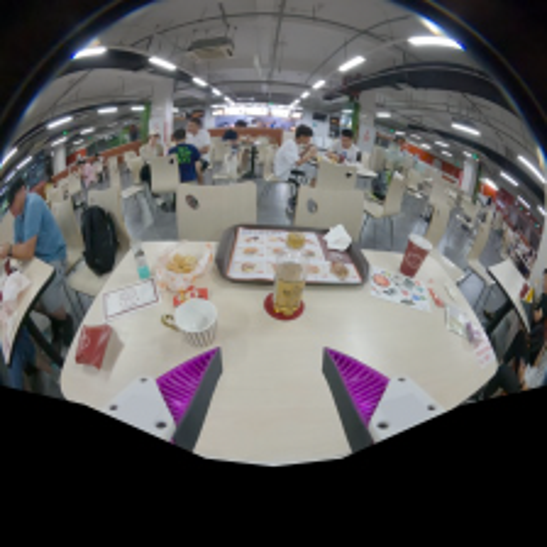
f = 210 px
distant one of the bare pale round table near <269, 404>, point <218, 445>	the bare pale round table near <269, 404>
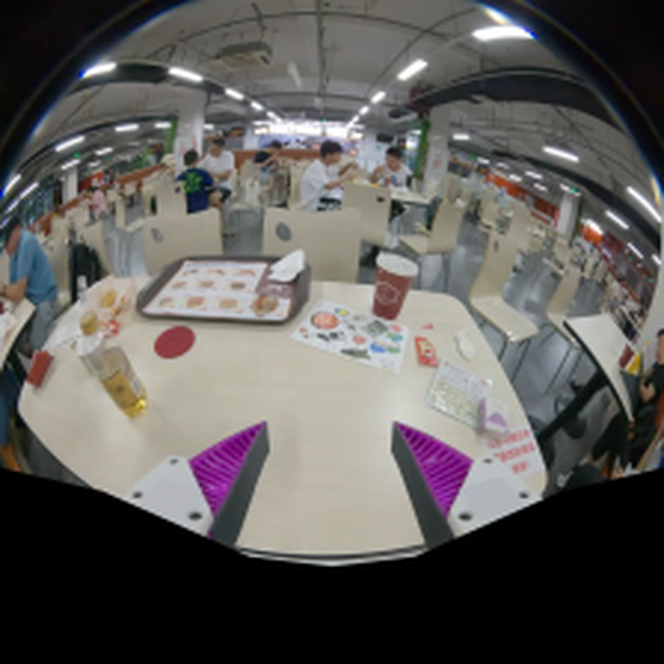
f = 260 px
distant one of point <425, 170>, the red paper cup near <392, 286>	point <425, 170>
